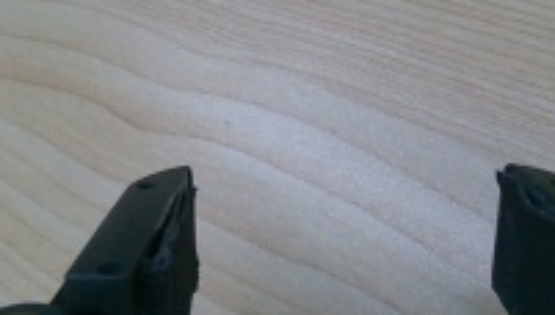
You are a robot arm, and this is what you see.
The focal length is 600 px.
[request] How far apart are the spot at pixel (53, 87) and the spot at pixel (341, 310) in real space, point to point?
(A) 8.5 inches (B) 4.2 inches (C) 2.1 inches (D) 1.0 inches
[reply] (B)
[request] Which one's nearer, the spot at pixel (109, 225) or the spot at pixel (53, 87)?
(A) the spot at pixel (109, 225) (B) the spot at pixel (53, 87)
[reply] (A)
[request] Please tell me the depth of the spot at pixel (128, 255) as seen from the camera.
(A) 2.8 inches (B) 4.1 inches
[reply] (A)
